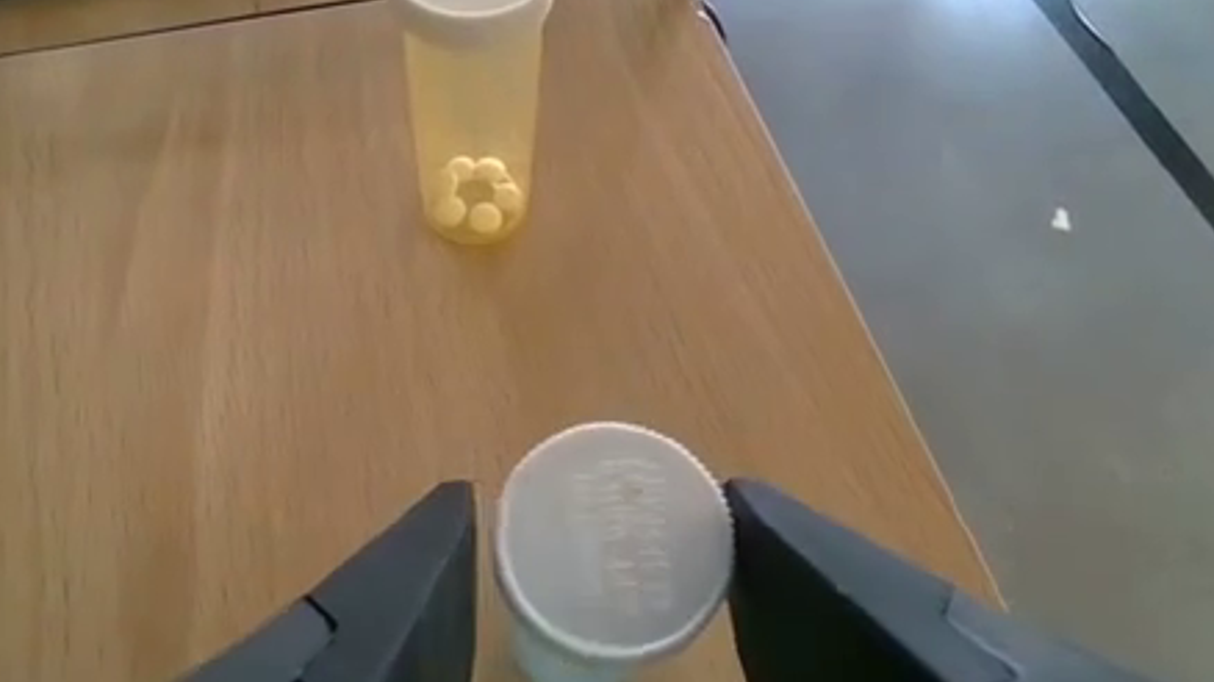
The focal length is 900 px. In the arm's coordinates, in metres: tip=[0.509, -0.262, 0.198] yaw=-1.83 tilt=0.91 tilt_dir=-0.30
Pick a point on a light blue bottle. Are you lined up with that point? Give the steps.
Light blue bottle: at (600, 566)
Spot straight below the gripper: (613, 516)
Offset right in the image ≈ -0.003 m
Offset up in the image ≈ -0.010 m
Image right, in the arm's axes = (cos(yaw), sin(yaw)) = (cos(-1.83), sin(-1.83)) = (-0.256, -0.967)
Image up, in the arm's axes = (-sin(yaw), cos(yaw)) = (0.967, -0.256)
Move = offset right × image right + offset up × image up = -0.003 × (-0.256, -0.967) + (-0.010) × (0.967, -0.256) = (-0.009, 0.005) m
New position = tip + move = (0.509, -0.262) + (-0.009, 0.005) = (0.500, -0.257) m
Length of the move = √((-0.009)² + 0.005²) = 0.010 m
Lined up (within 0.02 m)? 0.010 < 0.02, so yes
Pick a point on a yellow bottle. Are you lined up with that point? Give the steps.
Yellow bottle: at (467, 67)
Spot straight below the gripper: (613, 516)
Offset right in the image ≈ -0.021 m
Offset up in the image ≈ 0.076 m
Image right, in the arm's axes = (cos(yaw), sin(yaw)) = (cos(-1.83), sin(-1.83)) = (-0.256, -0.967)
Image up, in the arm's axes = (-sin(yaw), cos(yaw)) = (0.967, -0.256)
Move = offset right × image right + offset up × image up = -0.021 × (-0.256, -0.967) + 0.076 × (0.967, -0.256) = (0.079, 0.001) m
New position = tip + move = (0.509, -0.262) + (0.079, 0.001) = (0.588, -0.261) m
Length of the move = √(0.079² + 0.001²) = 0.079 m
Lined up (within 0.02 m)? 0.079 ≥ 0.02, so no
